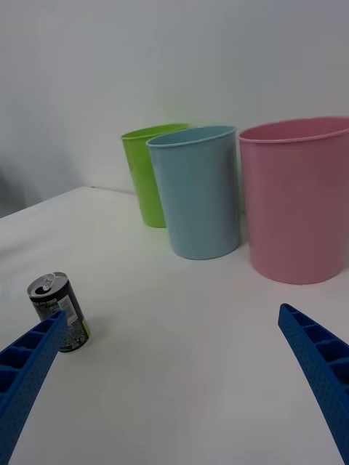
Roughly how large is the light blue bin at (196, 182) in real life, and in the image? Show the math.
Physical span ≈ 26.9 cm
Edges: (189, 128), (219, 256)
Span in the image = √((219 - 189)² + (256 - 128)²) = 131 px
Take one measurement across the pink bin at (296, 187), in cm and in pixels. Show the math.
Physical span ≈ 27.0 cm
Edges: (294, 120), (294, 283)
Span in the image = 283 - 120 = 163 px
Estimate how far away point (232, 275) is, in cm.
49.5
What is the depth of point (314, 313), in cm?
38.6
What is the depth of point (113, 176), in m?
1.03
